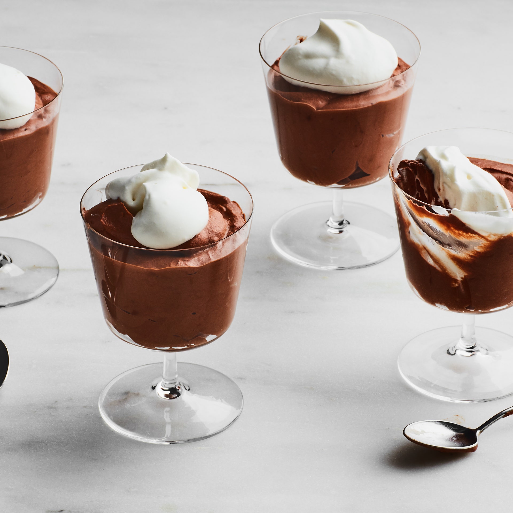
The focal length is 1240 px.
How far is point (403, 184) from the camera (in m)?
0.61
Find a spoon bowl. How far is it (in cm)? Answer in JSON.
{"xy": [442, 436], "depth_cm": 60.0}
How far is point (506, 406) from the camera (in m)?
0.63
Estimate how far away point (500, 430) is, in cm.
61.3
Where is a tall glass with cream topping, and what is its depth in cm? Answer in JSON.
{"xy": [168, 291], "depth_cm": 56.1}
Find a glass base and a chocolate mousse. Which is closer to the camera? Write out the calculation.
Glass base: at (171, 414), depth: about 62.8 cm
Chocolate mousse: at (168, 276), depth: about 55.5 cm
Depths: 55.5 < 62.8
Closer to the camera: chocolate mousse
